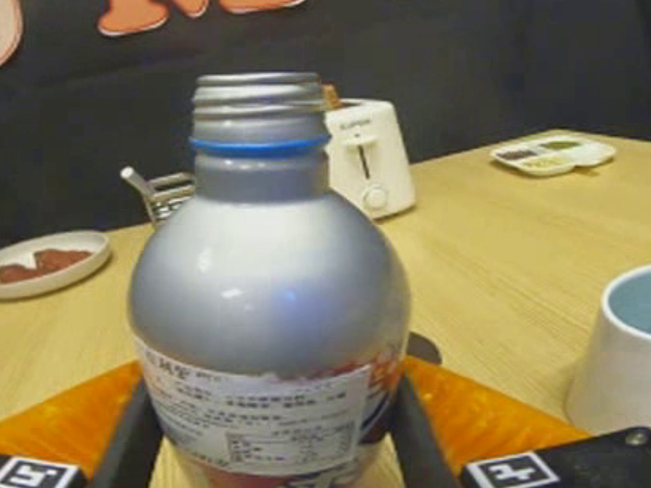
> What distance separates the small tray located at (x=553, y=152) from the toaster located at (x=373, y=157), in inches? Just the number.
10.1
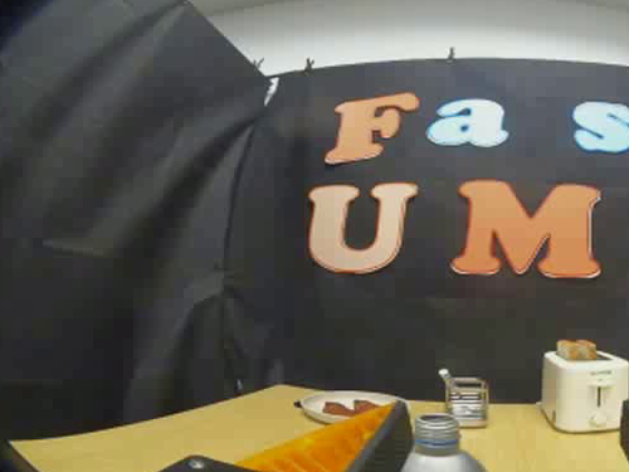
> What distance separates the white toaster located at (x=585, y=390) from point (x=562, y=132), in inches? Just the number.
24.9
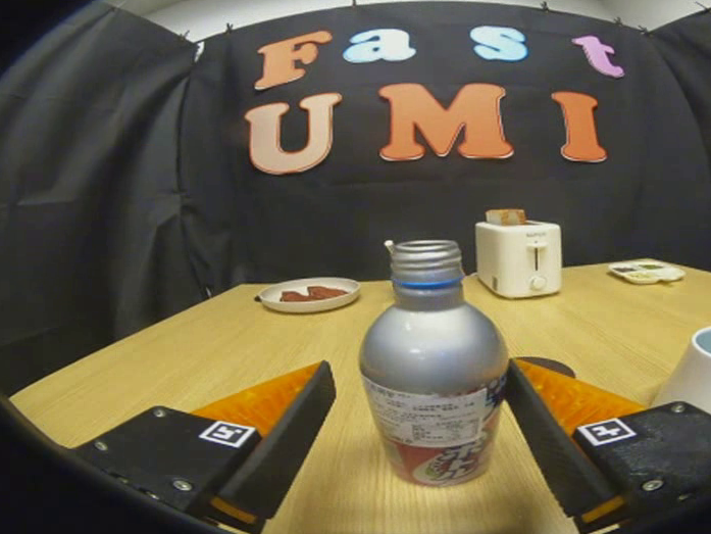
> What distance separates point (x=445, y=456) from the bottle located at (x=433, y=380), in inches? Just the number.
2.2
